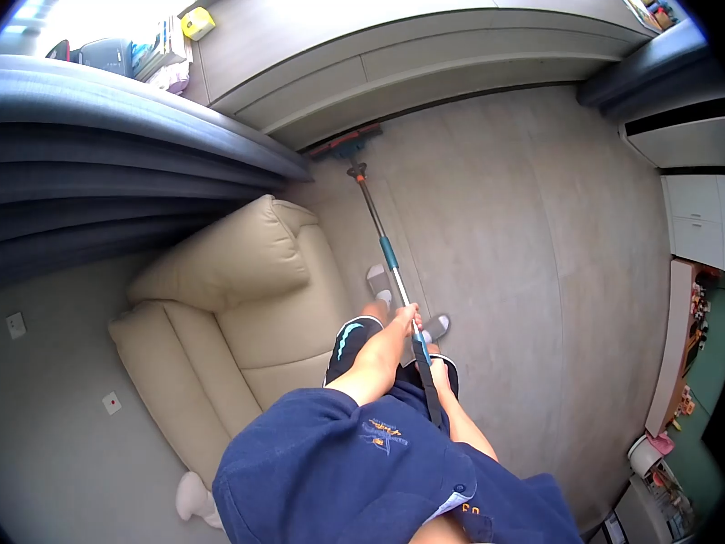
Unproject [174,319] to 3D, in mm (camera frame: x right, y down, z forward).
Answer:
(-888, 219, 1091)

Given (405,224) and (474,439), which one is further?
(405,224)

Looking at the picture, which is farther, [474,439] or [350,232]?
[350,232]

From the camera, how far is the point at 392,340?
0.546 meters

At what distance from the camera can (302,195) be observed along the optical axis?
1.396 m

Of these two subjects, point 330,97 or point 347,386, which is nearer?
point 347,386

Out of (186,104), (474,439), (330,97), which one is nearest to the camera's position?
(474,439)

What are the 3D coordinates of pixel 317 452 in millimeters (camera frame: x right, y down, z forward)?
(-35, 142, 185)

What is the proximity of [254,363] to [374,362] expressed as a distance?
103.5cm

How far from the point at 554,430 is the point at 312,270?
7.401 ft

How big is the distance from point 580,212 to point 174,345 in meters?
2.344

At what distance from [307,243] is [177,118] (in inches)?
28.58

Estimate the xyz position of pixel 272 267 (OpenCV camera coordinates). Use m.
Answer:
(-0.326, -0.016, 0.976)

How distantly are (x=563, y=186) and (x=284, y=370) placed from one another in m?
1.838

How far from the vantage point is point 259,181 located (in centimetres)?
103.6

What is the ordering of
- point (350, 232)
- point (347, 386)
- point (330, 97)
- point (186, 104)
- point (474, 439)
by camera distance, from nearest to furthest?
point (347, 386)
point (474, 439)
point (186, 104)
point (330, 97)
point (350, 232)

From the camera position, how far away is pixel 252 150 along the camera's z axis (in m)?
0.787

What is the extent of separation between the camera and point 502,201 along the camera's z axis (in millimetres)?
1314

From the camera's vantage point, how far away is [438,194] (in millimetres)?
1358

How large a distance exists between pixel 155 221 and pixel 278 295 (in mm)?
701

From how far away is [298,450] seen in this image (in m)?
0.171

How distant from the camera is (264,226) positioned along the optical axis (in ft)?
2.915

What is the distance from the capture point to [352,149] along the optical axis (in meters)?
1.225
